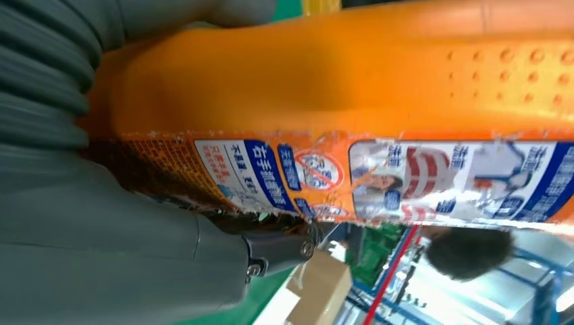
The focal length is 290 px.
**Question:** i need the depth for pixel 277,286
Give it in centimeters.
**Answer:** Depth: 68.4 centimeters.

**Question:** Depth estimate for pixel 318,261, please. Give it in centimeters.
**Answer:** 75.4 centimeters from the camera.

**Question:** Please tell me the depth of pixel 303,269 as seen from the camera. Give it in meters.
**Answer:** Depth: 0.746 meters.

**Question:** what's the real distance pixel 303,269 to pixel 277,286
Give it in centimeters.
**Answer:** Somewhere around 9.1 centimeters.

